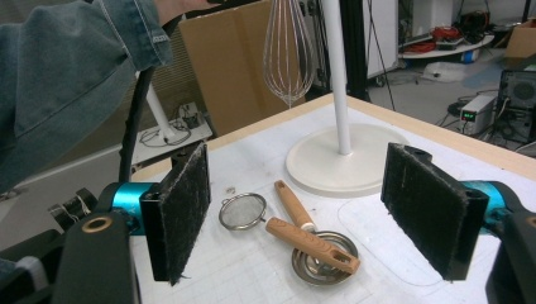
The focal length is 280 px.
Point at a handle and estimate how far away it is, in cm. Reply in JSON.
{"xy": [317, 247], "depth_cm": 29.6}
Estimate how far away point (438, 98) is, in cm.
202.9
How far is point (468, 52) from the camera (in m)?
2.36
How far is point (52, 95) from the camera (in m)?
0.31
